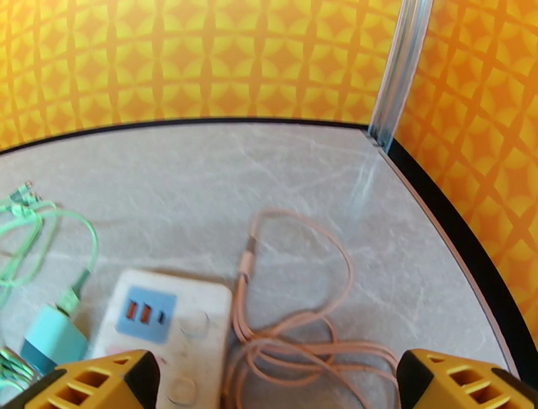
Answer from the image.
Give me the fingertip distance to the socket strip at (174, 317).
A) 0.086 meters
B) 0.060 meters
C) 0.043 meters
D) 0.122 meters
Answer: A
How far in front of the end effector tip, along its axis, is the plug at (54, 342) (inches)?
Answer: 0.3 inches
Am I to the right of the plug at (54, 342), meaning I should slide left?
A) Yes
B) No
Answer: A
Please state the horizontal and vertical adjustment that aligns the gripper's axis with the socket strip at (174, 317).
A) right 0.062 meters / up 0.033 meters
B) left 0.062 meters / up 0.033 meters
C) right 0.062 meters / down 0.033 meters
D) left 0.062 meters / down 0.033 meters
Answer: D
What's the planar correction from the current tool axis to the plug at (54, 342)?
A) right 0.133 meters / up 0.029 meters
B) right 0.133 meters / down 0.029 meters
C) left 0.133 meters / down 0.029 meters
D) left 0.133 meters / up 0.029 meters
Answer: C
